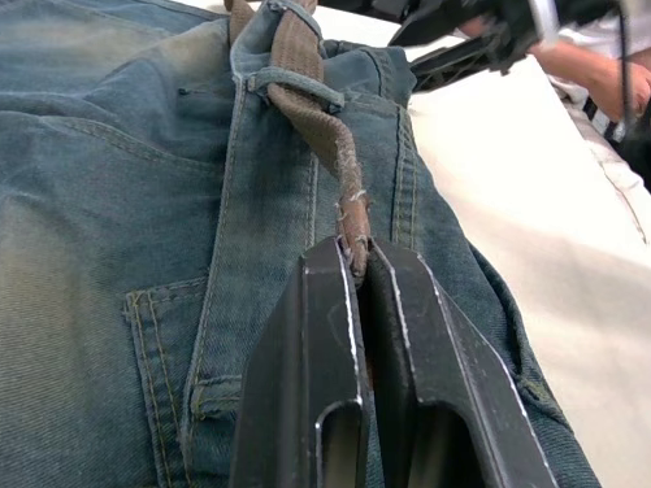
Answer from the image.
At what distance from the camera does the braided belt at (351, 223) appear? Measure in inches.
3.6

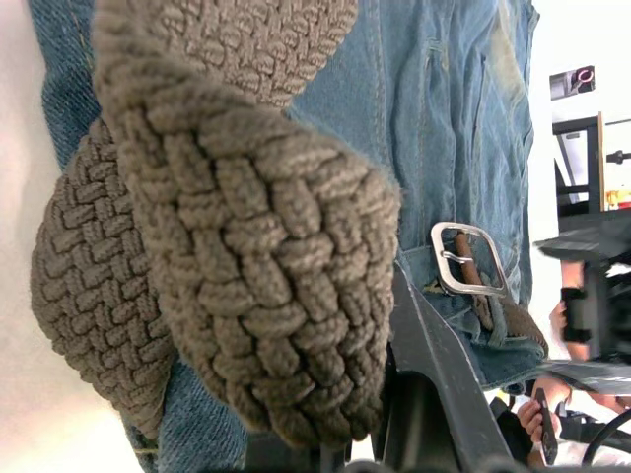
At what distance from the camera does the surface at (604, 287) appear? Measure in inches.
8.2

